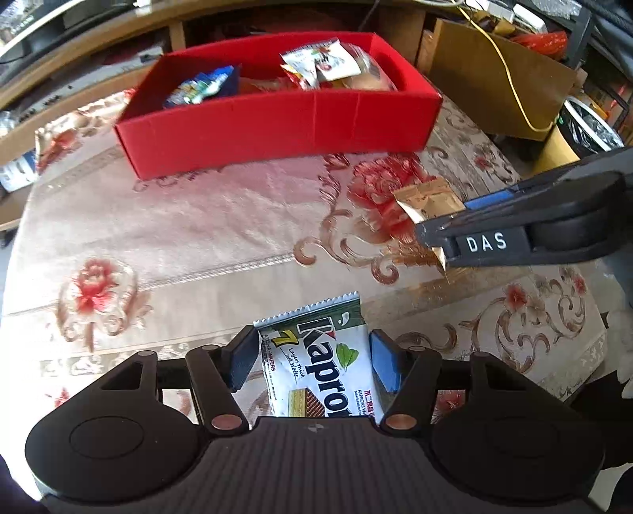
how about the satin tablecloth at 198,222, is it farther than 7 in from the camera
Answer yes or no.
yes

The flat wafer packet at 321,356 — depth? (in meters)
Somewhere near 0.138 m.

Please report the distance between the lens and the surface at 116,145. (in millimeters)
Around 271 mm.

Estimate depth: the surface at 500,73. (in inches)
Roughly 15.5 in from the viewpoint.

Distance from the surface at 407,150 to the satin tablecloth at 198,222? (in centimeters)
approx 20.6 cm

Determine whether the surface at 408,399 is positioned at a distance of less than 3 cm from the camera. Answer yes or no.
no

